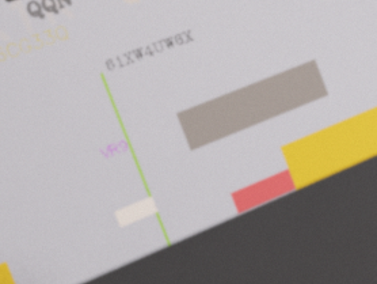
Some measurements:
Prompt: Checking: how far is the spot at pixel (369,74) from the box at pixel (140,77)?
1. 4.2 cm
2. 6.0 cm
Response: 2. 6.0 cm

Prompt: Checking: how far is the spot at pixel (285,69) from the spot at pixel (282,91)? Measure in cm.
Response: 0.6 cm

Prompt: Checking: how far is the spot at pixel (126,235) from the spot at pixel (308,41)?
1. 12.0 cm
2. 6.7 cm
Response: 2. 6.7 cm

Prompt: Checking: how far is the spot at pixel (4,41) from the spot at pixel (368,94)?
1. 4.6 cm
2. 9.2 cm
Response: 2. 9.2 cm

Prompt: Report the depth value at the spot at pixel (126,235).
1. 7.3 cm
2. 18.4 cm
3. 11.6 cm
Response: 2. 18.4 cm

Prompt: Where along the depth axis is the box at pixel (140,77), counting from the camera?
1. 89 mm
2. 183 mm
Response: 2. 183 mm

